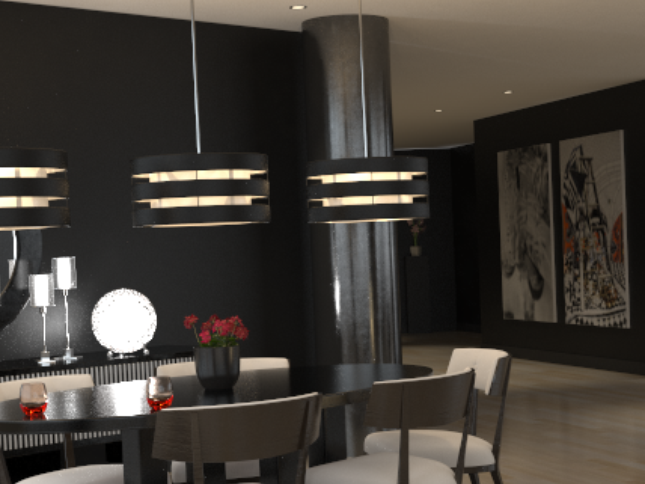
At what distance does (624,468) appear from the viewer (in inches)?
292

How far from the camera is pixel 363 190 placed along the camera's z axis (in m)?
5.56

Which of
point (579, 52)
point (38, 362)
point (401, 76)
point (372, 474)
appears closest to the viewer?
point (372, 474)

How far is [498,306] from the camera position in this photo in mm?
15123

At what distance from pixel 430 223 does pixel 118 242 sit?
40.6 ft

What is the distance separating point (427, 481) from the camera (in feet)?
16.7

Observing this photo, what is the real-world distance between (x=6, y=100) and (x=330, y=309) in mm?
2330

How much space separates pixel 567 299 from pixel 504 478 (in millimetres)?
6529

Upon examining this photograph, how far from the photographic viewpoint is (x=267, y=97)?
8599mm

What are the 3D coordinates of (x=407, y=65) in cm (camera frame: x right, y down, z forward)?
(68, -140, 1066)

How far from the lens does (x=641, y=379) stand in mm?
12013

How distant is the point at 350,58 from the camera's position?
8226mm

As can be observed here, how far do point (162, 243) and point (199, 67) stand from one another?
113 centimetres

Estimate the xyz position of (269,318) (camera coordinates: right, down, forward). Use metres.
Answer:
(-0.34, 0.50, 8.54)

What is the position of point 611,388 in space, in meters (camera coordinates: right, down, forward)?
(2.49, 1.26, 11.40)

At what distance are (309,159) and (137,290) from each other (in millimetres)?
1392

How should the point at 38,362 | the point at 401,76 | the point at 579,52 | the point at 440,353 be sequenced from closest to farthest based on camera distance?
the point at 38,362 → the point at 579,52 → the point at 401,76 → the point at 440,353

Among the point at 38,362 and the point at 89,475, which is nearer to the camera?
the point at 89,475

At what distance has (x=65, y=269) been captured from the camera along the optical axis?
7.26 metres

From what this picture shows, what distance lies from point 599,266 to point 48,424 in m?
9.25

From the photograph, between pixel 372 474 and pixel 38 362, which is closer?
pixel 372 474

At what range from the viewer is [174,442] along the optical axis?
4346 millimetres
